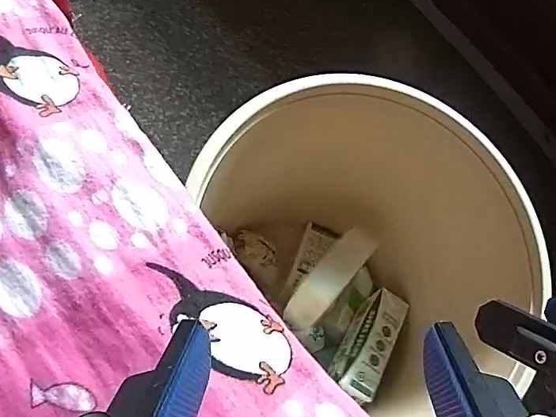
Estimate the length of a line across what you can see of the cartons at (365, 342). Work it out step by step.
True size ≈ 4.9 cm
Edge pixels: (346, 333), (390, 355)
Apparent size = sqrt((390 - 346)^2 + (355 - 333)^2) = 49 px
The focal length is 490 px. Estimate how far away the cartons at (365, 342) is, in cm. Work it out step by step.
Depth = focal length * true size / apparent size = 490 * 4.9 / 49 = 49.0 cm
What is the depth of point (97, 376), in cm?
15.1
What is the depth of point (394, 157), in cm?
40.7
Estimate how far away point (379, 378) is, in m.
0.446
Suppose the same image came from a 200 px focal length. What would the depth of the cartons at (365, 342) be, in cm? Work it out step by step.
Depth = focal length * true size / apparent size = 200 * 4.9 / 49 = 20.0 cm
